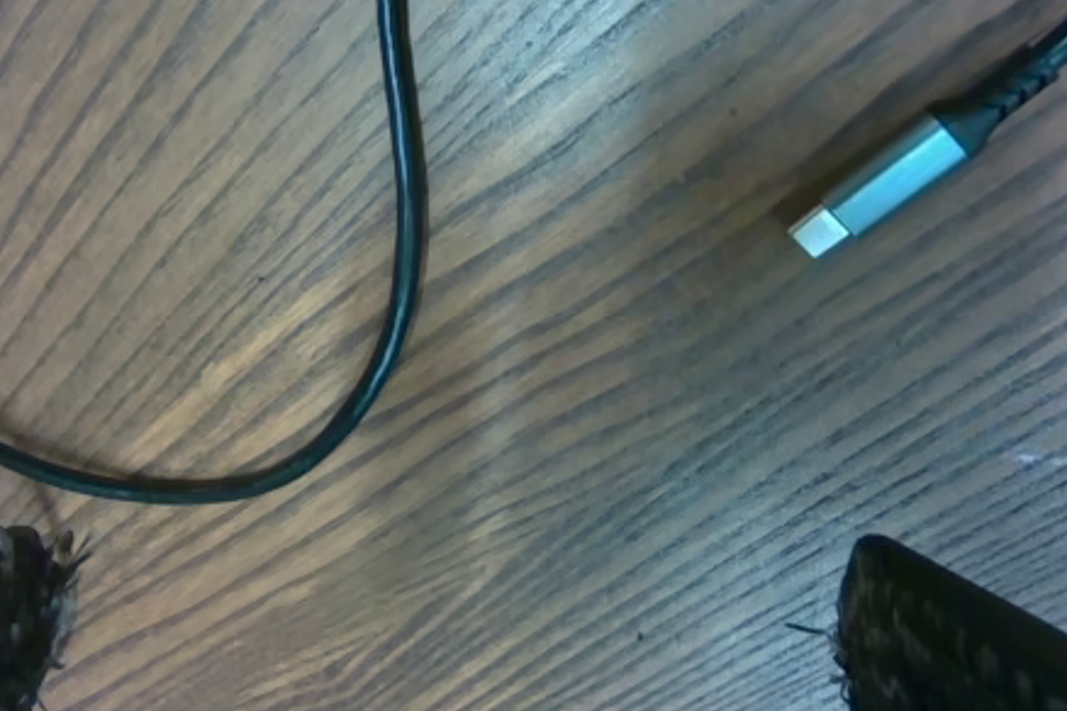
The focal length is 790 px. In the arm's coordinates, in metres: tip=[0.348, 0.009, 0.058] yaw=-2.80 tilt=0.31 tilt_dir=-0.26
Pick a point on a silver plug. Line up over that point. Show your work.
Silver plug: pixel (878, 191)
Spot straight below the gripper: (547, 380)
Offset right in the picture ≈ 0.053 m
Offset up in the picture ≈ 0.041 m
Picture right, in the arm's axes = (cos(yaw), sin(yaw)) = (cos(-2.80), sin(-2.80)) = (-0.942, -0.335)
Picture up, in the arm's axes = (-sin(yaw), cos(yaw)) = (0.335, -0.942)
Move = offset right × picture right + offset up × picture up = 0.053 × (-0.942, -0.335) + 0.041 × (0.335, -0.942) = (-0.036, -0.056) m
New position = tip + move = (0.348, 0.009) + (-0.036, -0.056) = (0.312, -0.047) m
Length of the move = √((-0.036)² + (-0.056)²) = 0.067 m
Already lined up (within 0.02 m)? 0.067 ≥ 0.02, so no
